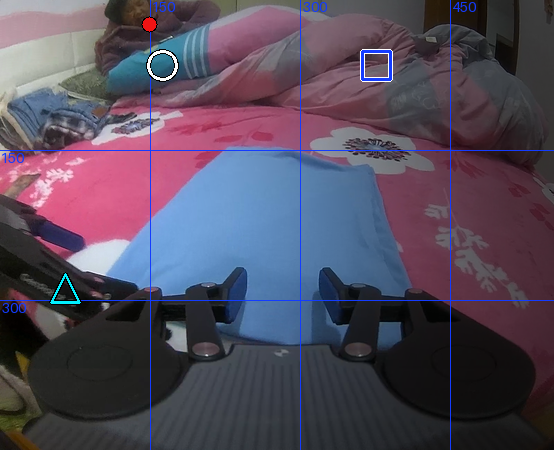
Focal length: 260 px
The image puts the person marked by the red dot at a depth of 29.7 in.
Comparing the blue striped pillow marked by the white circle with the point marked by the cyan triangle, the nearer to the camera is the point marked by the cyan triangle.
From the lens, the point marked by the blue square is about 26.9 in away.
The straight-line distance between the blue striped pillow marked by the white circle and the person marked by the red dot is 14.8 in.
